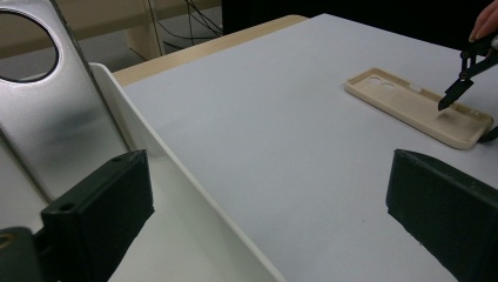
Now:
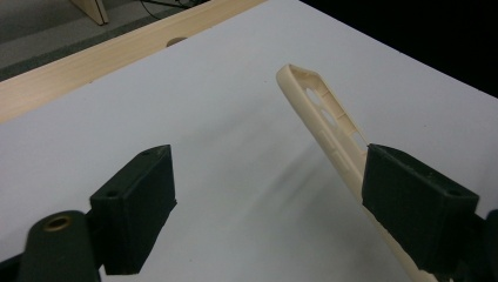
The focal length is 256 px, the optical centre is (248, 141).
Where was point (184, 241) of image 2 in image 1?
[265, 143]
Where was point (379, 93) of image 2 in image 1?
[414, 67]
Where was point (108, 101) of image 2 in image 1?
[200, 72]
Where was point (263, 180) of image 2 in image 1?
[322, 114]
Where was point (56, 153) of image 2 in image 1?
[169, 97]
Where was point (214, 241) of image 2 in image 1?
[288, 144]
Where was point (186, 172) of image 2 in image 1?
[261, 108]
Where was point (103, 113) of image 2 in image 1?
[197, 78]
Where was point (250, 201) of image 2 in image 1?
[313, 125]
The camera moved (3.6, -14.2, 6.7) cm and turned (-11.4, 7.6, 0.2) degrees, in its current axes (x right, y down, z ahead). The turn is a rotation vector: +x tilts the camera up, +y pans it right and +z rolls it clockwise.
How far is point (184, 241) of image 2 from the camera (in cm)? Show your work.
Match in image 1: (265, 143)
Lens distortion: small
Without the rotation = (265, 143) rotated by (11.4, -7.6, -0.2) degrees = (231, 91)
Parallax in y = 91 - 241 = -150 px
Pixels from centre = 91 - 141 = -50 px
Depth = (focal length * move down - pixels from centre * move ahead) / parallax = (256 * (-14.2) - (-50) * 6.7) / (-150) = (-3635.2 - (-335)) / (-150) = -3300.2 / (-150) = 22.0 cm
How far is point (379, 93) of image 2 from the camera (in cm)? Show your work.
Match in image 1: (414, 67)
Lens distortion: small
Without the rotation = (414, 67) rotated by (11.4, -7.6, -0.2) degrees = (380, 15)
Parallax in y = 15 - 93 = -78 px
Pixels from centre = 15 - 141 = -126 px
Depth = (focal length * move down - pixels from centre * move ahead) / parallax = (256 * (-14.2) - (-126) * 6.7) / (-78) = (-3635.2 - (-844.2)) / (-78) = -2791 / (-78) = 35.8 cm
